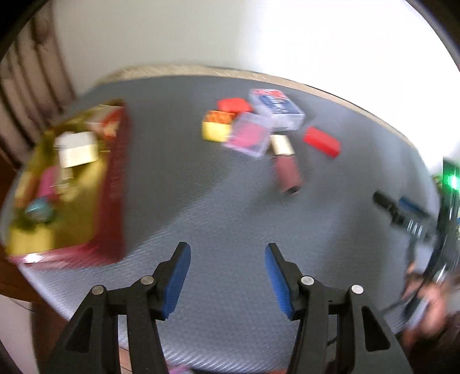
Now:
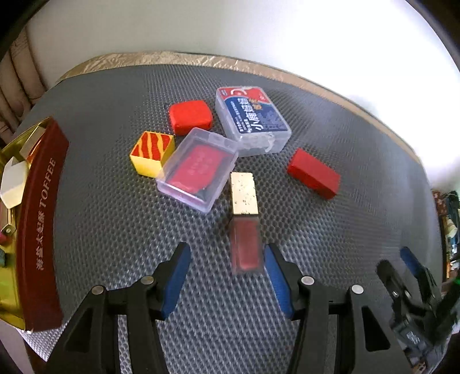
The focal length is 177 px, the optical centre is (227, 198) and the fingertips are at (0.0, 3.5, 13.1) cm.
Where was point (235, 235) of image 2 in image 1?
[280, 165]
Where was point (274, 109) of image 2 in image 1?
[291, 102]
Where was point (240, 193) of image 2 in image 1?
[278, 146]
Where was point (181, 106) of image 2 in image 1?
[227, 99]
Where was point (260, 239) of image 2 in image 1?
[294, 170]
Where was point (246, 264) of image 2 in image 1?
[290, 180]
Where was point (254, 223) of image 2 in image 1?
[291, 159]
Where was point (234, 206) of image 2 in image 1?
[276, 151]
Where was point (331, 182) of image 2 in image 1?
[335, 146]
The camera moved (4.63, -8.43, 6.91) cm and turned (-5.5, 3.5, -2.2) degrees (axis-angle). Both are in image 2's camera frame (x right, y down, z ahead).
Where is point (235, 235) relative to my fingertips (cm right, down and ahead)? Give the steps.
In image 1: (280, 165)
Lens distortion: small
Corrected for the turn = (280, 165) rotated by (5.5, -3.5, 2.2) degrees = (271, 150)
Shift in y = 150 - 235 = -85 px
Pixels from centre = 150 - 198 = -48 px
Depth = (focal length * move down - pixels from centre * move ahead) / shift = (177 * (-8.43) - (-48) * 6.91) / (-85) = (-1492.11 - (-331.68)) / (-85) = -1160.43 / (-85) = 13.7 cm
Right of the camera = (x - centre x) * depth / focal length = (235 - 227) * 13.7 / 177 = 0.6 cm
Down from the camera = (y - centre y) * depth / focal length = (235 - 198) * 13.7 / 177 = 2.9 cm
Offset = (right, down, depth) - fingertips = (0.6, 2.9, 13.7) - (0.0, 3.5, 13.1) = (0.6, -0.6, 0.6) cm
Between the fingers? maybe
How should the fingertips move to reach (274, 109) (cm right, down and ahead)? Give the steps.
In image 1: (291, 102)
Lens distortion: too large to triangulate
Depth ~ 18.0 cm
Right of the camera ~ 5.5 cm
Down from the camera ~ -10.2 cm
Offset = (right, down, depth) - fingertips = (5.5, -10.2, 18.0) - (0.0, 3.5, 13.1) = (5.5, -13.7, 4.9) cm
Between the fingers? no
